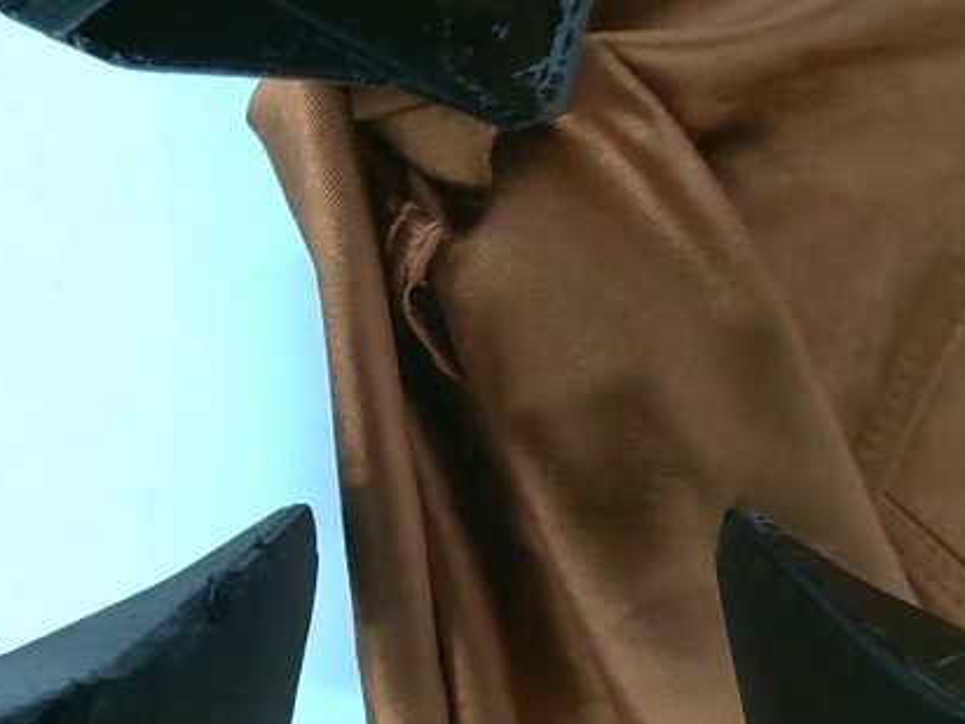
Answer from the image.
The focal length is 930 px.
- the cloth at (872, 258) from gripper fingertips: 82 millimeters
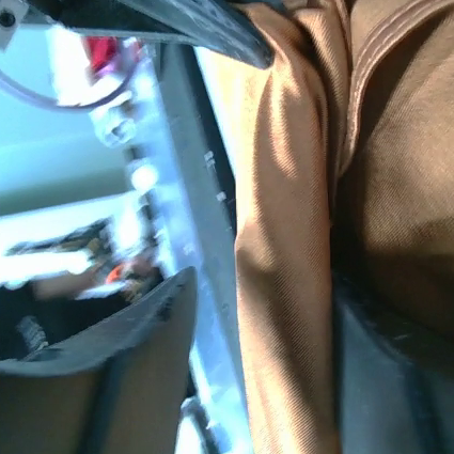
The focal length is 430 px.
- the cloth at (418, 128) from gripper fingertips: 72 millimeters
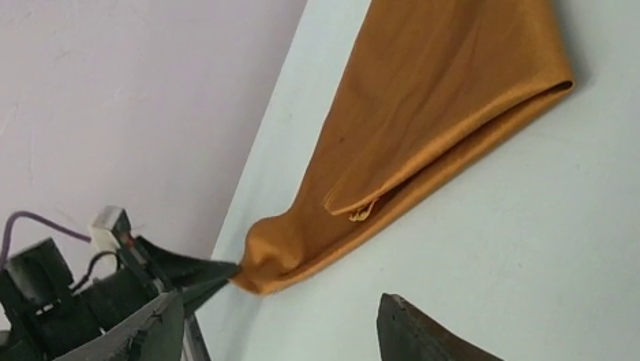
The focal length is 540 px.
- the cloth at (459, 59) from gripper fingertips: 283 millimeters
